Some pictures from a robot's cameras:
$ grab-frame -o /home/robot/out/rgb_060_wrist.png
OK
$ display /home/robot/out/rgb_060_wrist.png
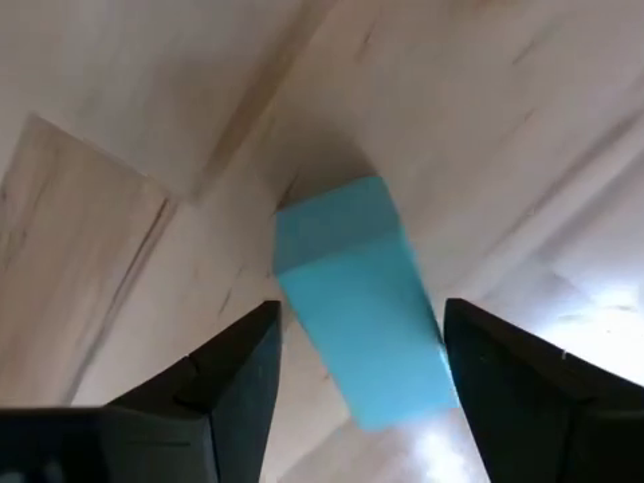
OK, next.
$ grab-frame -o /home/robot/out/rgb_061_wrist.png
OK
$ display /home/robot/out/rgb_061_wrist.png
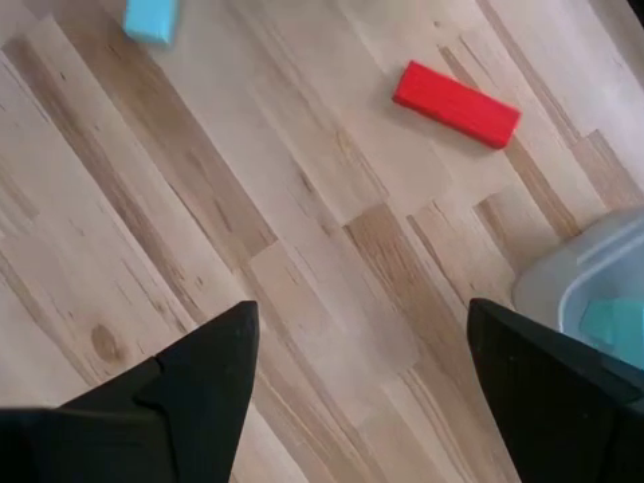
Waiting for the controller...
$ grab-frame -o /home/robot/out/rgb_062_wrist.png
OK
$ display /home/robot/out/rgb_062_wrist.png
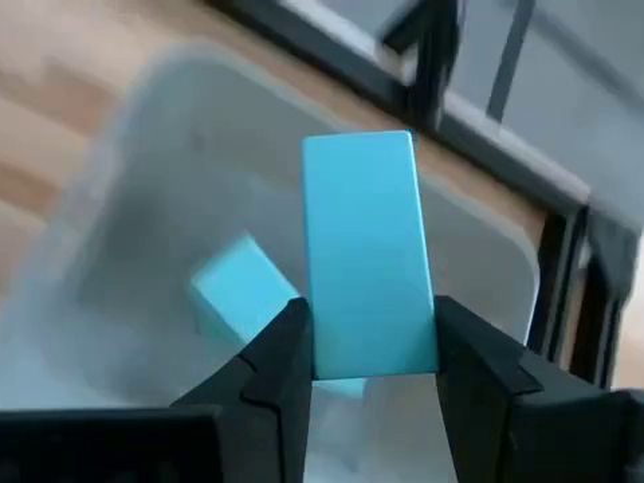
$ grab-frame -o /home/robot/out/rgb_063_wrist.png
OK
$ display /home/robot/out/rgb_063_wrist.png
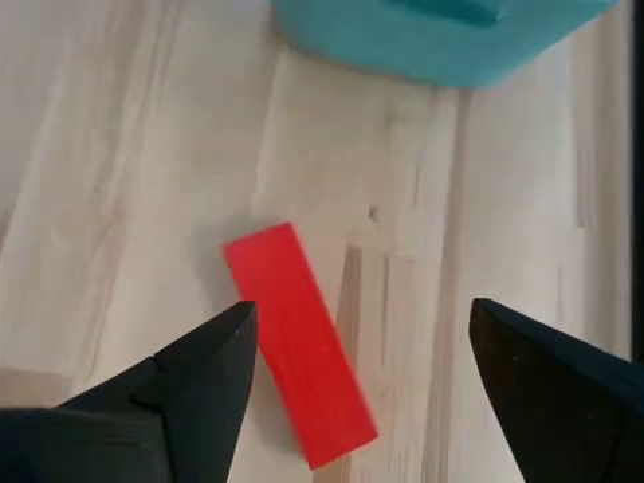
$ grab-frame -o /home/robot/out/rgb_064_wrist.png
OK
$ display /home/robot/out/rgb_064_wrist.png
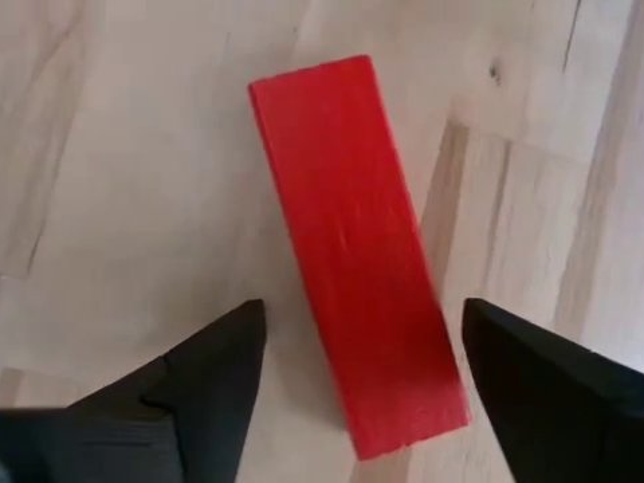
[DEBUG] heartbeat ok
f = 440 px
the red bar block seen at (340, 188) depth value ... 100 millimeters
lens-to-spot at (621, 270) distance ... 123 millimeters
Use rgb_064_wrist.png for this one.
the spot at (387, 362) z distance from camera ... 100 millimeters
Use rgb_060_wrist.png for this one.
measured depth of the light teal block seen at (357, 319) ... 102 millimeters
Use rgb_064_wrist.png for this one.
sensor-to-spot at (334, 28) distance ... 114 millimeters
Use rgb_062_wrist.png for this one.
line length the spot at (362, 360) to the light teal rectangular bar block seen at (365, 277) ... 18 millimeters
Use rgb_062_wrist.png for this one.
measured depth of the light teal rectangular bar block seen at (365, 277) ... 98 millimeters
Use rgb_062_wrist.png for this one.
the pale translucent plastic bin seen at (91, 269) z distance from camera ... 210 millimeters
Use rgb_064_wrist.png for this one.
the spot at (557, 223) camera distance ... 121 millimeters
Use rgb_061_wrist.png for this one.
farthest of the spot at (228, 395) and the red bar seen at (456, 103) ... The red bar seen at (456, 103)
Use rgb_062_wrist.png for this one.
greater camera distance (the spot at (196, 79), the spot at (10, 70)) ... The spot at (10, 70)
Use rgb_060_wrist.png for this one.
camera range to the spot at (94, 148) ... 110 millimeters
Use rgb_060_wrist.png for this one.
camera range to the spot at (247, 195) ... 118 millimeters
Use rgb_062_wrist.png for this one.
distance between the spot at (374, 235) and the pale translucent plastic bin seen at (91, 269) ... 165 millimeters
